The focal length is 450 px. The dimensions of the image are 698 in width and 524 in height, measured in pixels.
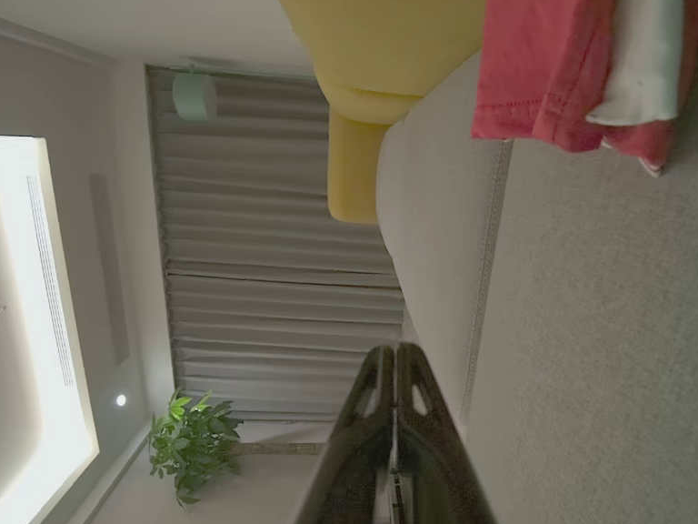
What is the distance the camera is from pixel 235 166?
375.1 cm

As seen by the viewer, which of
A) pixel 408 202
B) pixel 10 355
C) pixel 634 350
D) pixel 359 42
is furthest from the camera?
pixel 10 355

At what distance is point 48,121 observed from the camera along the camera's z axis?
2980 mm

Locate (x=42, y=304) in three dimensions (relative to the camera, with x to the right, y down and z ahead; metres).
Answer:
(-1.997, 0.285, 3.070)

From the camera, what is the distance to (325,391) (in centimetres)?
410.1

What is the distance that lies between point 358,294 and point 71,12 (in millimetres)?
2549

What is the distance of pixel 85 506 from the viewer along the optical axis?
10.063 feet

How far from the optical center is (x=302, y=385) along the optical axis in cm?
410.0

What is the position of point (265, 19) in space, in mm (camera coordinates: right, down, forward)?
(-342, -1009, 2062)

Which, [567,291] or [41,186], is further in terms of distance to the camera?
[41,186]

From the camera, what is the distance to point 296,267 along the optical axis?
3.88 m

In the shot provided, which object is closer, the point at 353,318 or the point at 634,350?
the point at 634,350

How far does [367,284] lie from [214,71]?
1987mm

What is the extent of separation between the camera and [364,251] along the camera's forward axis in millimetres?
3838

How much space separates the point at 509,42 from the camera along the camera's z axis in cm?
22.6

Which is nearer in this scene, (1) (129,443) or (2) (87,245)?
(2) (87,245)

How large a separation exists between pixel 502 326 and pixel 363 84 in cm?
122.7

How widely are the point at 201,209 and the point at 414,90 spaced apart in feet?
9.21

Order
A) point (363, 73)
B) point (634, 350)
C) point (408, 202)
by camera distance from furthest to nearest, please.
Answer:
point (363, 73) > point (408, 202) > point (634, 350)

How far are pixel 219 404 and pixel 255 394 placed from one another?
2.545 ft

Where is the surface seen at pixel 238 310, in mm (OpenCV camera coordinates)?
(-955, 431, 3981)

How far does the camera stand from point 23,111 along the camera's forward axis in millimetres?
2765

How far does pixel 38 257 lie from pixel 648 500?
353.6 cm
